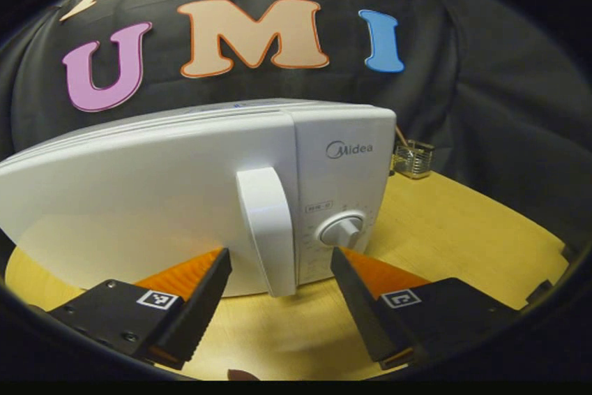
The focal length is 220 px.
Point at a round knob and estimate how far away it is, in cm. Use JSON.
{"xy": [341, 230], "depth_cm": 16.0}
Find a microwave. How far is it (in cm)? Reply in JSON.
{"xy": [182, 195], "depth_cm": 12.2}
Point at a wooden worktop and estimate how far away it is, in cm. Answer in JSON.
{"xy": [461, 224], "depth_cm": 29.2}
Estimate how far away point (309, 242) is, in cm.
16.7
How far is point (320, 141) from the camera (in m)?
0.128
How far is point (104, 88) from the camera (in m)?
0.397
